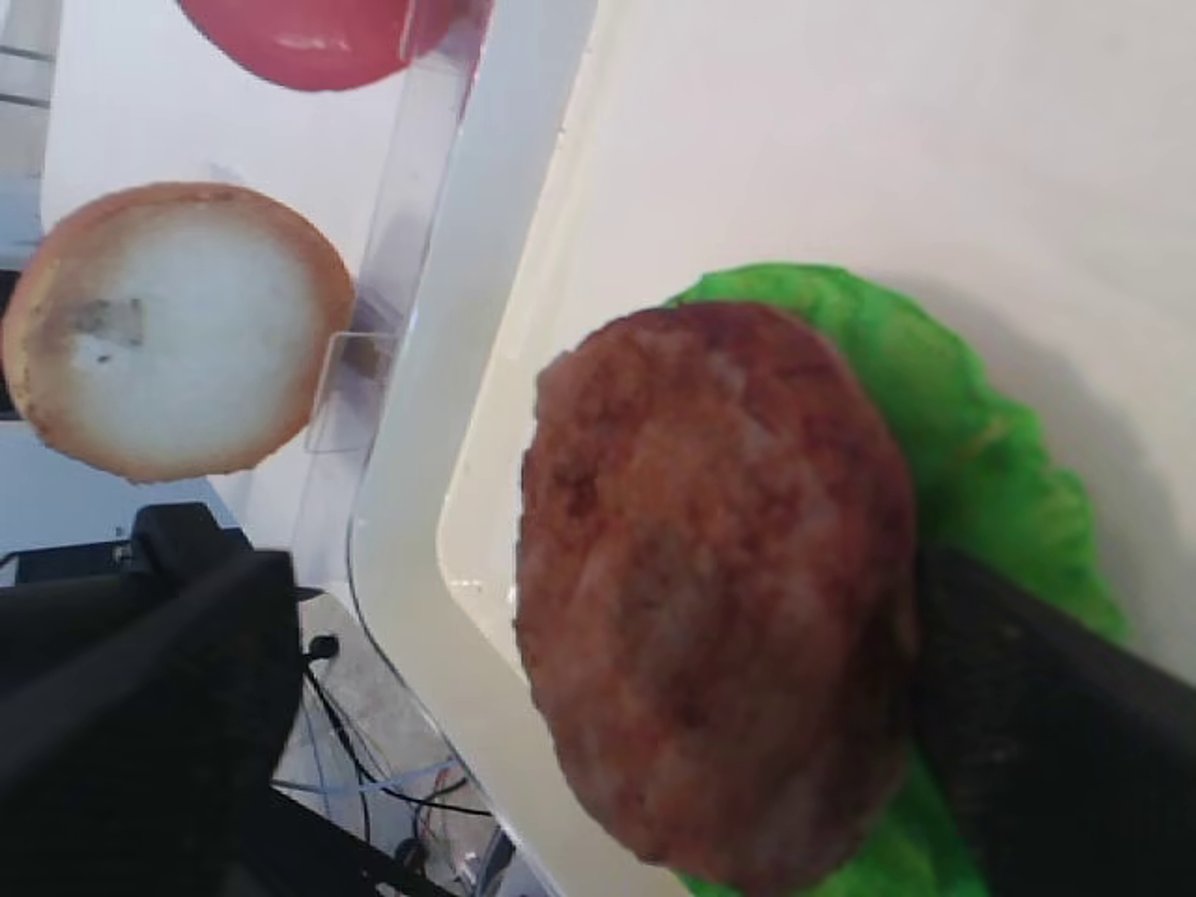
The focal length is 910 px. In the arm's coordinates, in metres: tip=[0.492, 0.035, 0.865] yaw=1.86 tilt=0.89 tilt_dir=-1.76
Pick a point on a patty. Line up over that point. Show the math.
Patty: pixel (716, 636)
Where the gripper would land: (628, 600)
Gap right in the image ≈ 0.014 m
Gap up in the image ≈ -0.002 m
Image right, in the arm's axes = (cos(yaw), sin(yaw)) = (cos(1.86), sin(1.86)) = (-0.285, 0.958)
Image up, in the arm's axes = (-sin(yaw), cos(yaw)) = (-0.958, -0.285)
Move = gap right * image right + gap up * image up = 0.014 * (-0.285, 0.958) + (-0.002) * (-0.958, -0.285) = (-0.002, 0.014) m
New position = tip + move = (0.492, 0.035) + (-0.002, 0.014) = (0.490, 0.049) m
Distance to move = sqrt((-0.002)^2 + 0.014^2) = 0.014 m
Already lined up (within 0.02 m)? 0.014 < 0.02, so yes
